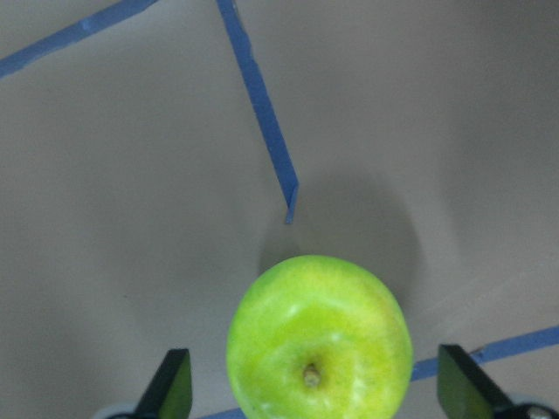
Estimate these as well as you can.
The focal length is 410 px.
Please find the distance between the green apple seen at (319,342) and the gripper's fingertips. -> 0.6 cm
